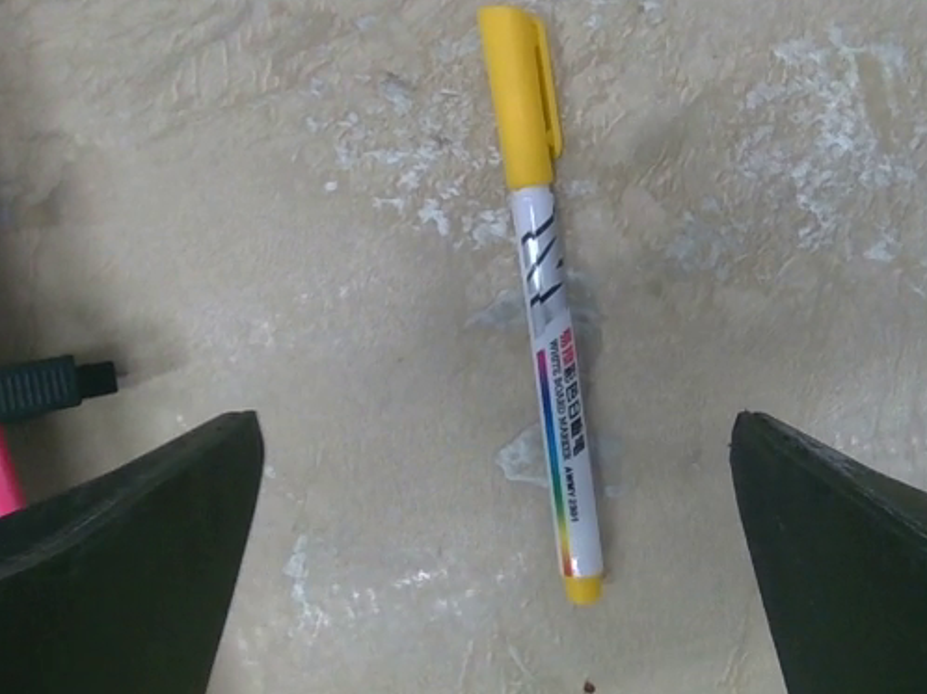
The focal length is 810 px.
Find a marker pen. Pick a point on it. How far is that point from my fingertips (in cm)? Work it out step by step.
Where the fingertips would meet: at (495, 439), depth ≈ 14.8 cm
Marker pen: at (510, 28), depth ≈ 18.4 cm
Ahead = object depth − fingertip depth = 18.4 − 14.8 = 3.6 cm
Right of the fingertips ≈ 0.3 cm
Down from the fingertips ≈ -8.7 cm
Total distance = √(ahead² + right² + down²) = √(3.6² + 0.3² + (-8.7)²) = 9.4 cm
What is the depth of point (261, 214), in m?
0.21
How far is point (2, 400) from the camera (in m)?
0.19
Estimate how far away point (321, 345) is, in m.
0.21
